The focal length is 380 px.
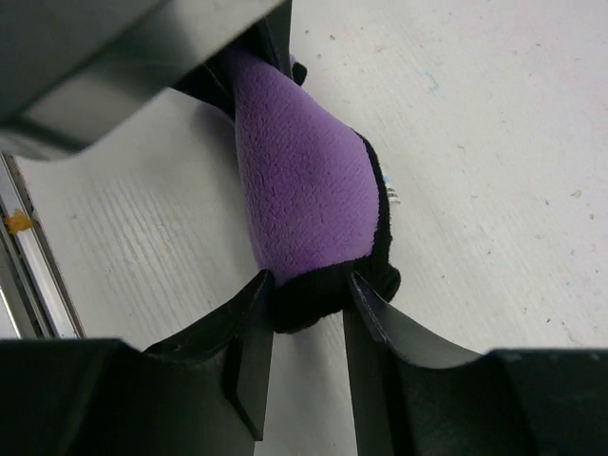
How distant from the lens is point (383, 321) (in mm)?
93

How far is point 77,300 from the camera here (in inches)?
6.95

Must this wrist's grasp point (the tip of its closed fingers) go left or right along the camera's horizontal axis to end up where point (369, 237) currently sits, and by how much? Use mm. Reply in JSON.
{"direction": "right", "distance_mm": 22}

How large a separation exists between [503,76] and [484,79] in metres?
0.01

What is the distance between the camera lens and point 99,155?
194mm

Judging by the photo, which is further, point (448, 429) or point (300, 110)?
point (300, 110)

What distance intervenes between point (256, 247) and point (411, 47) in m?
0.17

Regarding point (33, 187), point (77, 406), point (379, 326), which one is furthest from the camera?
point (33, 187)

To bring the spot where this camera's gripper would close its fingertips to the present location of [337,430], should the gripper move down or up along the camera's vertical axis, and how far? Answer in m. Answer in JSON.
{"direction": "down", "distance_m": 0.074}

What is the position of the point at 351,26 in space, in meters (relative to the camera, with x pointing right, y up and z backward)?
(0.025, 0.128, -0.228)

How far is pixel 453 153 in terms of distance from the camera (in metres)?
0.21

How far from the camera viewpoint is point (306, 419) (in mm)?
173

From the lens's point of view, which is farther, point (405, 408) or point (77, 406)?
point (405, 408)

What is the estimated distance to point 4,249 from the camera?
0.18m

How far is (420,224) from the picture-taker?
20.1 cm

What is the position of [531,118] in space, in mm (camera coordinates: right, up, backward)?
(133, 70, -223)

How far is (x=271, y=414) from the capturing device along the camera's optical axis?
172 millimetres

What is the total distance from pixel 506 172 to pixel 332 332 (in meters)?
0.14

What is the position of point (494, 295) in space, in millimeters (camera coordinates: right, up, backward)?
(96, -32, -195)

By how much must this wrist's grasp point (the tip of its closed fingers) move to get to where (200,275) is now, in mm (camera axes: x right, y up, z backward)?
(-53, -2, -35)

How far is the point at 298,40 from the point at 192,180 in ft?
0.35

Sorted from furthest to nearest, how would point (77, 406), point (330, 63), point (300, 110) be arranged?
1. point (330, 63)
2. point (300, 110)
3. point (77, 406)

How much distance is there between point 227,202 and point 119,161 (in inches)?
2.40

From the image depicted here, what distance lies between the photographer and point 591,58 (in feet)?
0.78

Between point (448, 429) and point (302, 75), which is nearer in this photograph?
point (448, 429)

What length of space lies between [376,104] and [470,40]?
80mm

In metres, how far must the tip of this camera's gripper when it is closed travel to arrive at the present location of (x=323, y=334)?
0.05
